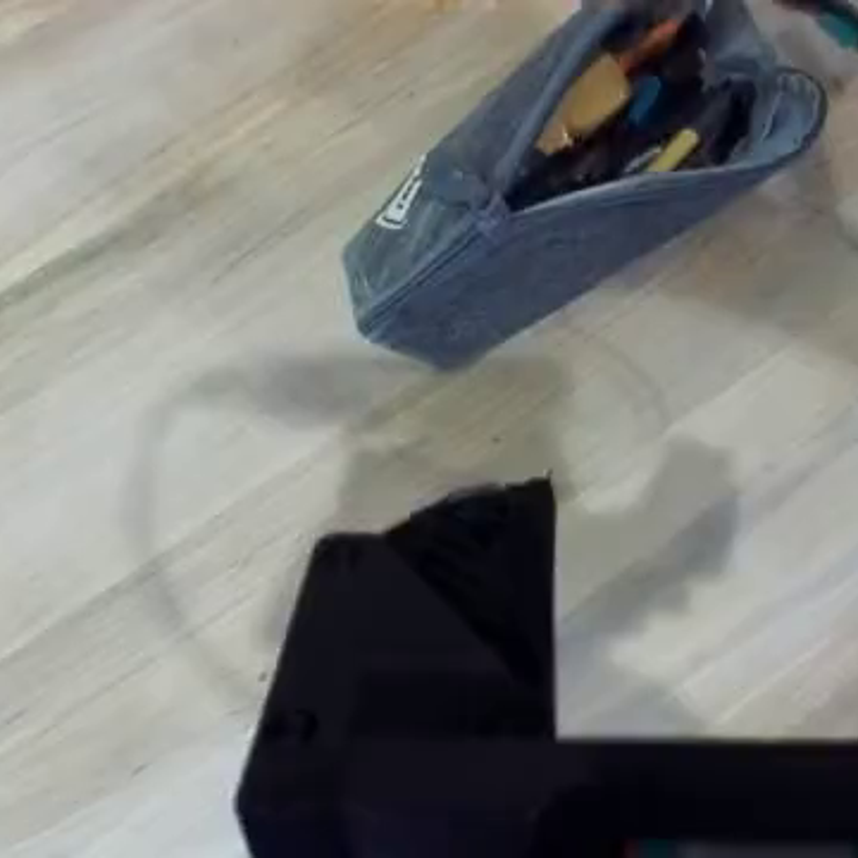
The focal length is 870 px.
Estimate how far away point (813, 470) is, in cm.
45.8
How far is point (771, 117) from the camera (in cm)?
40.5
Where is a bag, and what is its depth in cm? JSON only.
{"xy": [563, 201], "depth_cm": 34.0}
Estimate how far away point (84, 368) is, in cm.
39.8
